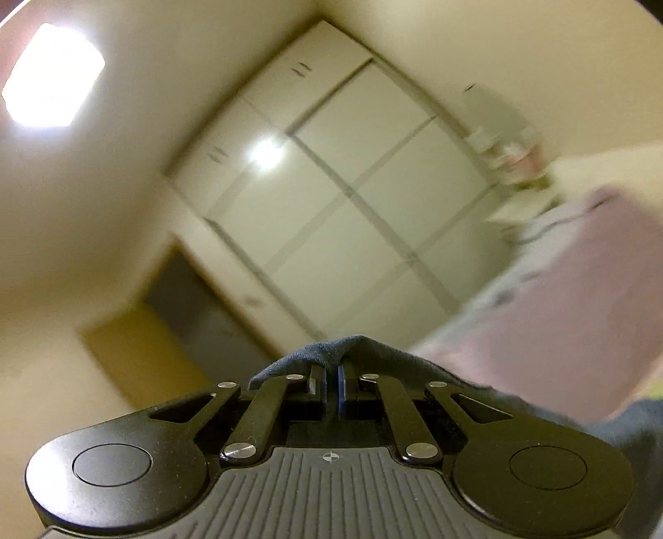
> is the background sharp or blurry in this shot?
Blurry
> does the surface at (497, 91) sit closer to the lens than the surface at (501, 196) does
yes
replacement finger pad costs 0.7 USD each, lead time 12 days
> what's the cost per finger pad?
0.7 USD
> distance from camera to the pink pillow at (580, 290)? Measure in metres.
roughly 0.6 metres
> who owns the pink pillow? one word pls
Unknown
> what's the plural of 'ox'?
Oxen
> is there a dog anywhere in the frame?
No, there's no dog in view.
